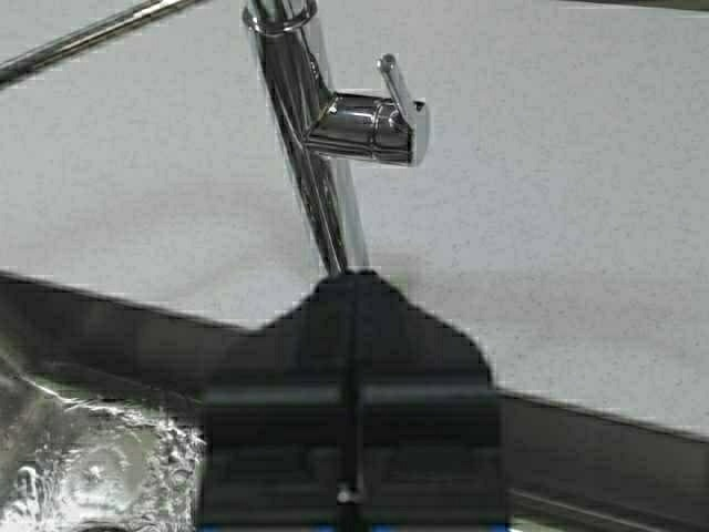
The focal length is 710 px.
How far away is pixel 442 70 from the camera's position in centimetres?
68.8

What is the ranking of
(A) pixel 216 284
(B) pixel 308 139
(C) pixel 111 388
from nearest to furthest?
1. (B) pixel 308 139
2. (A) pixel 216 284
3. (C) pixel 111 388

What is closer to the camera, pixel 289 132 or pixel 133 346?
pixel 289 132

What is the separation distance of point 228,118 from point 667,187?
0.399 m

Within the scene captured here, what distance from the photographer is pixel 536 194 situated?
1.904ft

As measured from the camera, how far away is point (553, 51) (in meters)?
0.684

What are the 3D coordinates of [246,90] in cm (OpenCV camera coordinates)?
(-13.8, -15.6, 69.9)

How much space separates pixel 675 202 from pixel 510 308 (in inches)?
6.43

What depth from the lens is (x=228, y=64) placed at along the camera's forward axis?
0.725 metres

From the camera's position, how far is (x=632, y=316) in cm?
50.1

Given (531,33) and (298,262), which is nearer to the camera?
(298,262)

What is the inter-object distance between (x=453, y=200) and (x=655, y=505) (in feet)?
0.936

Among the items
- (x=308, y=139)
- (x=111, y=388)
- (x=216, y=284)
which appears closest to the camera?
(x=308, y=139)

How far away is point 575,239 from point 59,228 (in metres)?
0.439

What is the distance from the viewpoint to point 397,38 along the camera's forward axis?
72.6cm

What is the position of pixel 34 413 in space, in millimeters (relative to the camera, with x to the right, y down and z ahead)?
(-340, 160, 681)

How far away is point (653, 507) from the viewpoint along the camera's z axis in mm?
545

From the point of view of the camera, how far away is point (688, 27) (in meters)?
0.678

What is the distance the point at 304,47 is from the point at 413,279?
0.236 meters

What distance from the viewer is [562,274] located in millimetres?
530

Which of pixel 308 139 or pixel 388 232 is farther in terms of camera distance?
pixel 388 232

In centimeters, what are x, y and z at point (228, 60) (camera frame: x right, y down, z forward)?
(-16.3, -19.4, 73.0)

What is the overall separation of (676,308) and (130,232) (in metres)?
0.441
